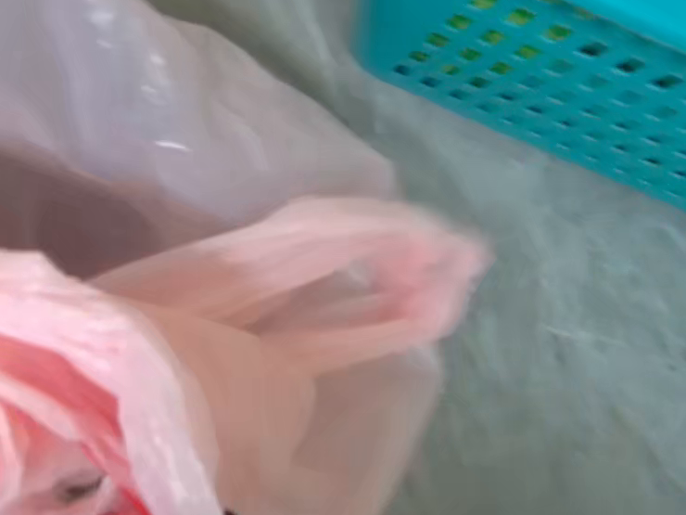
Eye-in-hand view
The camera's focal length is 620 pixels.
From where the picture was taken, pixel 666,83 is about 0.190 m away.
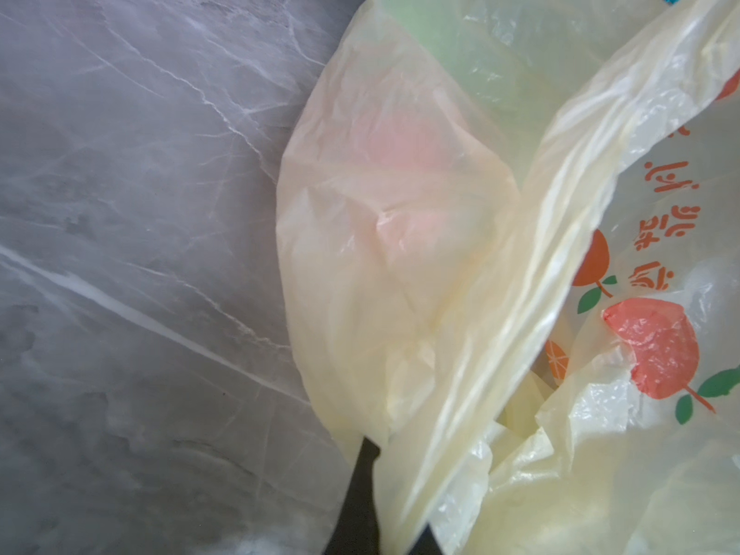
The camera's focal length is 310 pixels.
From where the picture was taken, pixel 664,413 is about 0.145 m away.
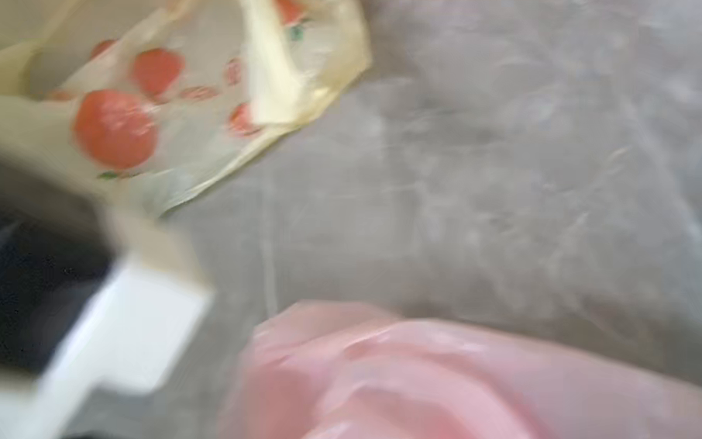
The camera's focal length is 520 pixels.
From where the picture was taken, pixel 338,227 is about 0.398 m away.
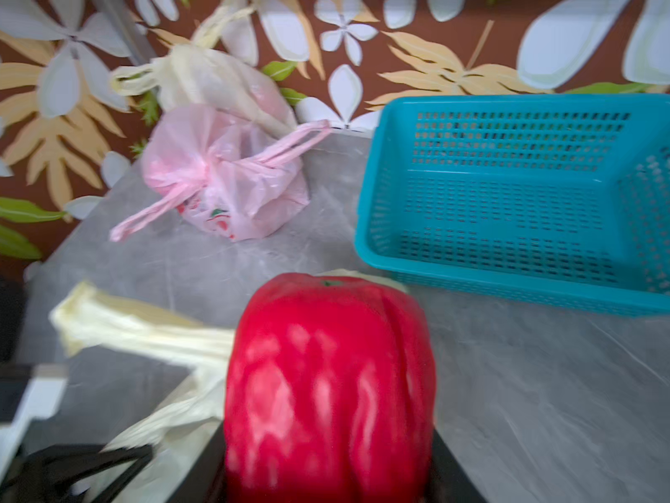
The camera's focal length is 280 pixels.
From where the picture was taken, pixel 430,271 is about 0.283 m away.
